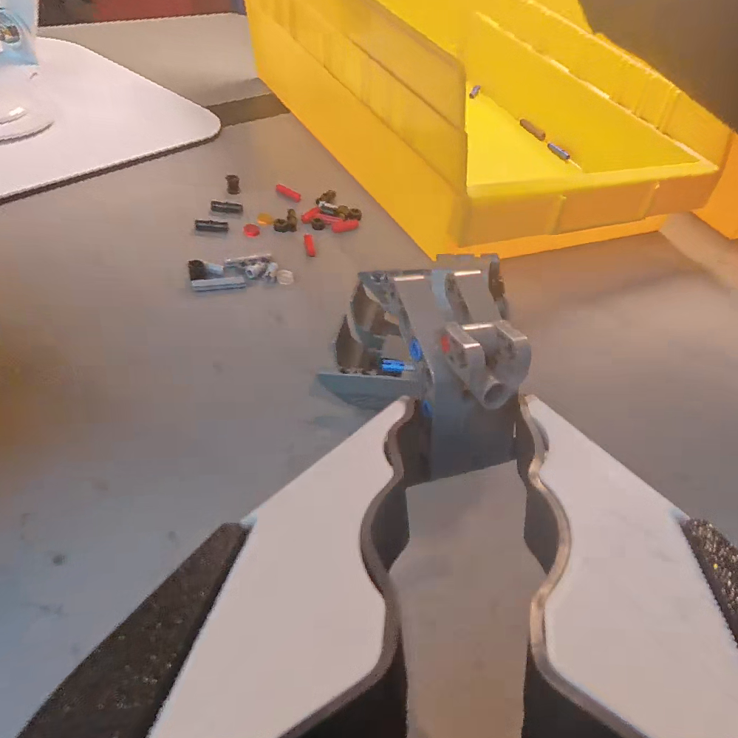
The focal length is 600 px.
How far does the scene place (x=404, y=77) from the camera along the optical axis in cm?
31.3

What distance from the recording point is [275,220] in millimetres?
355

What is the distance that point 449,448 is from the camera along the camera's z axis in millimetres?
142

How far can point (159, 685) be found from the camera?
70 mm

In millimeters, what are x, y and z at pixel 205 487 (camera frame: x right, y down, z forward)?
(-55, 45, 221)

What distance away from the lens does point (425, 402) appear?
139mm

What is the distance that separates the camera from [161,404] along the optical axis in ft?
0.82

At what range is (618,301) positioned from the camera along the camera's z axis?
0.34m

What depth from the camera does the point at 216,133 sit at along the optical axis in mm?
433

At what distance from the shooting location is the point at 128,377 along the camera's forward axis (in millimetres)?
260
